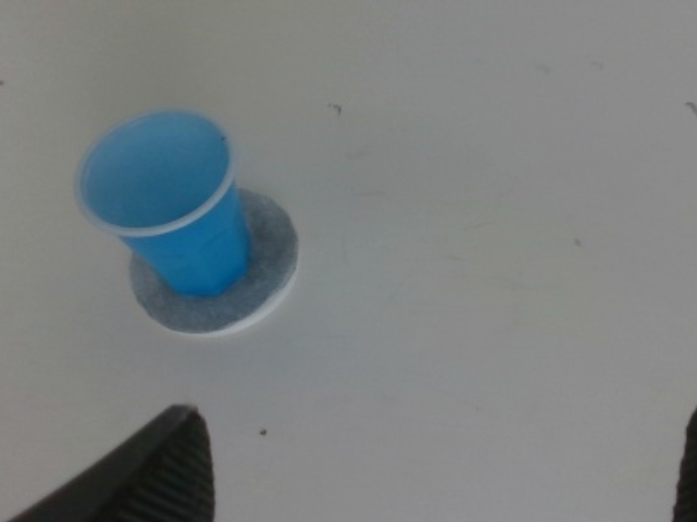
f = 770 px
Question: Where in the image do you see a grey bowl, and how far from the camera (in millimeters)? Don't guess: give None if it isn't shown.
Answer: None

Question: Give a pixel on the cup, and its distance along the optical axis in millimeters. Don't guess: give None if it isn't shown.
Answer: (168, 199), 371 millimetres

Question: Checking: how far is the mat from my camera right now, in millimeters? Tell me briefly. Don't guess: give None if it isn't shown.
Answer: From where the picture was taken, the mat is about 407 millimetres away.

